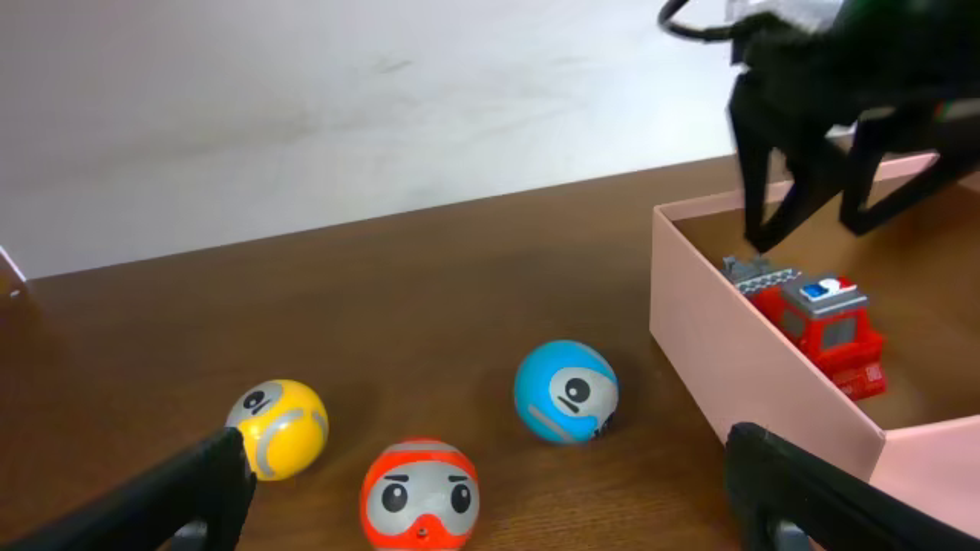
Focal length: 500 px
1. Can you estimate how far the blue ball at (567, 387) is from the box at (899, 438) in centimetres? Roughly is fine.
14 centimetres
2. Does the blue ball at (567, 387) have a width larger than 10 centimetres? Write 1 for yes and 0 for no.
0
